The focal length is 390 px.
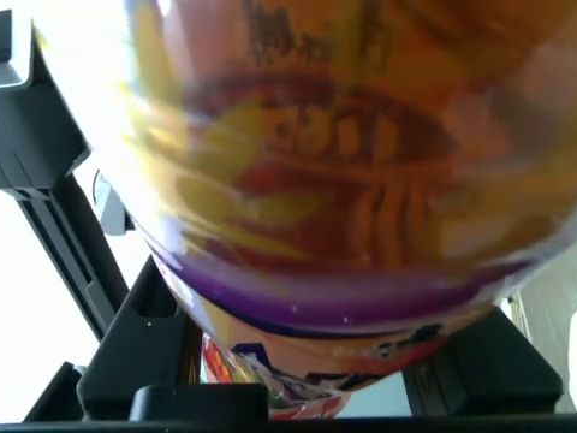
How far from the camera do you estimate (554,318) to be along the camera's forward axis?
0.62 meters

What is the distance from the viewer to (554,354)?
0.57m

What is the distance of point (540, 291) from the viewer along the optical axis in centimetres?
66.5

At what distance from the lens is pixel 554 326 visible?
60.8cm
